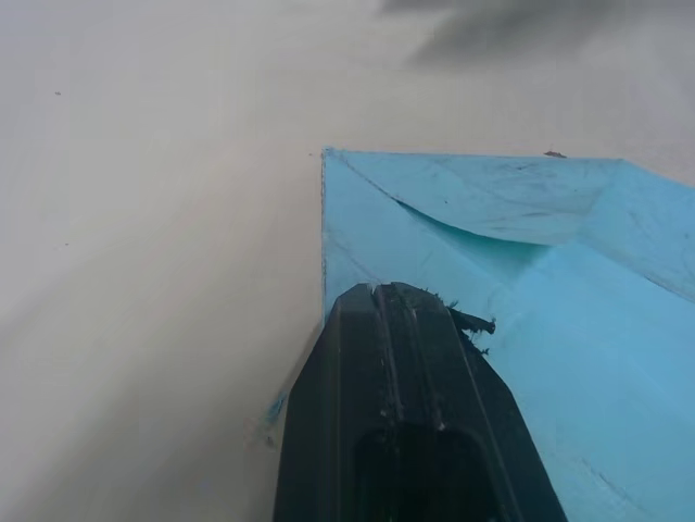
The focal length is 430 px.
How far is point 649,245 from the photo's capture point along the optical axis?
0.386 ft

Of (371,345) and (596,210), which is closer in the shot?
(371,345)

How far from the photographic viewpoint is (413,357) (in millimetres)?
65

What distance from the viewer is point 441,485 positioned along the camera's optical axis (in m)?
0.05

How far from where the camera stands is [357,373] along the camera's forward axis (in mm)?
61

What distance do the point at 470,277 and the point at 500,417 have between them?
50mm

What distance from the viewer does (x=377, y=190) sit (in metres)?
0.12

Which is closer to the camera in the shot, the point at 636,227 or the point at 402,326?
the point at 402,326

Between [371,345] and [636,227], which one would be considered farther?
[636,227]

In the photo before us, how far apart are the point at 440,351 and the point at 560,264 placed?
6.2 centimetres

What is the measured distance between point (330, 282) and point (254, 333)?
0.02m

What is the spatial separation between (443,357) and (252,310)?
50mm

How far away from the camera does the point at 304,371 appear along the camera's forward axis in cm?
7.1

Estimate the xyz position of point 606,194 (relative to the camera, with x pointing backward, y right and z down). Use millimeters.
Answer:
(-125, 76, -20)

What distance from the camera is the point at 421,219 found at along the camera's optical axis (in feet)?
0.37

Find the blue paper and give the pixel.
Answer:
(565,327)

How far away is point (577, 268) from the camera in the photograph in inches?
4.36

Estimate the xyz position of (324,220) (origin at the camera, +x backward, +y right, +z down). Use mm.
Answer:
(-110, -6, -10)
